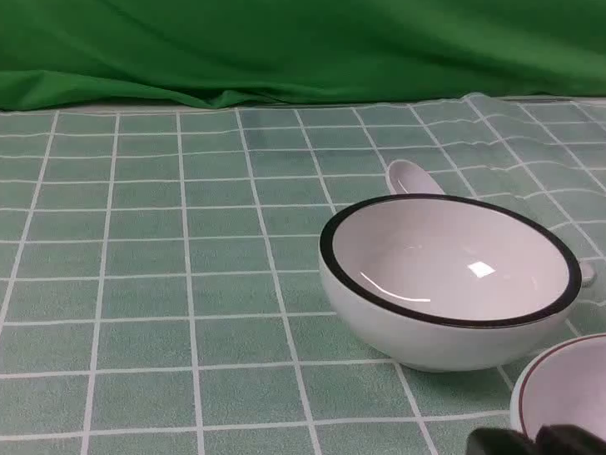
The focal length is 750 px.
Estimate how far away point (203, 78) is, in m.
0.621
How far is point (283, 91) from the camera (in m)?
0.620
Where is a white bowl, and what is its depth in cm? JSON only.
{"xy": [450, 277], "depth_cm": 36.5}
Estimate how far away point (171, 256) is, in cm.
43.0
